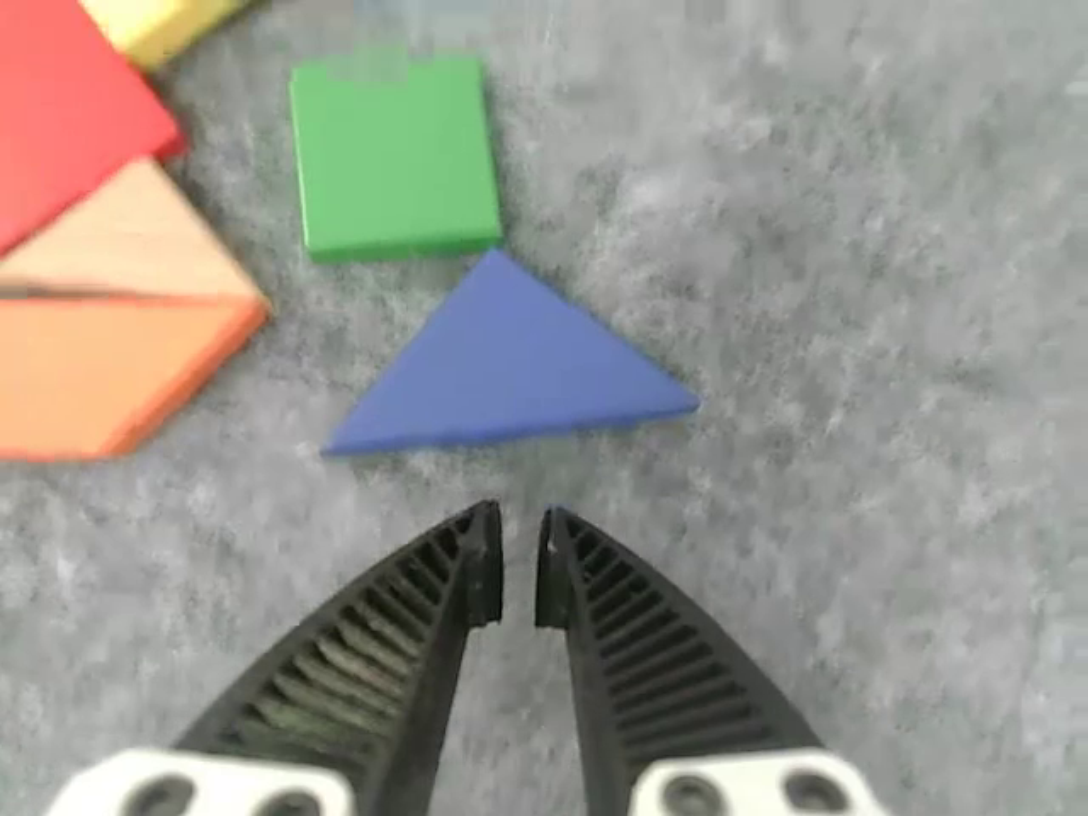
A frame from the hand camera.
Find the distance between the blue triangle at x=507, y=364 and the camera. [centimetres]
around 13.5 centimetres

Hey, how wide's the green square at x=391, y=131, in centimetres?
around 3.5 centimetres

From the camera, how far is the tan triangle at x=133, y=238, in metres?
around 0.135 metres

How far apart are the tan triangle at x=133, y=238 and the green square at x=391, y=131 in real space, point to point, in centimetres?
around 5.0 centimetres

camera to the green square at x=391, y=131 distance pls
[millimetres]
around 146 millimetres

